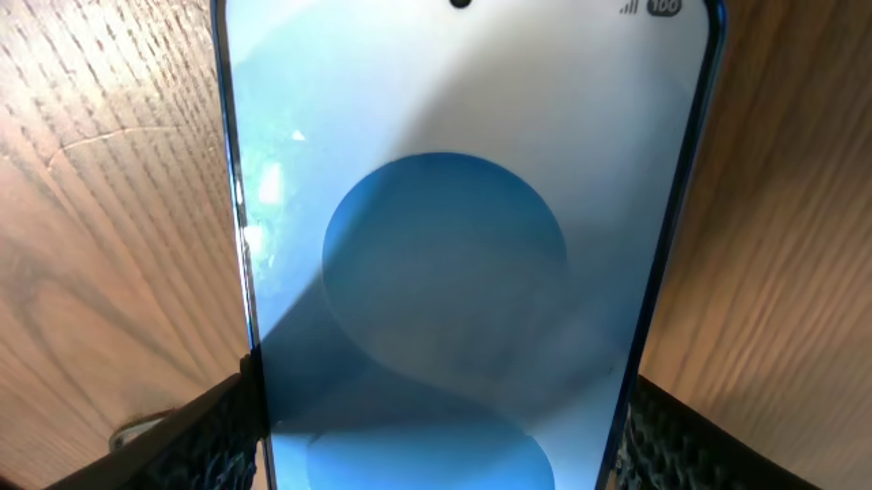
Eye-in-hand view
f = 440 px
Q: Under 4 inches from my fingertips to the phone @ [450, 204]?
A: yes
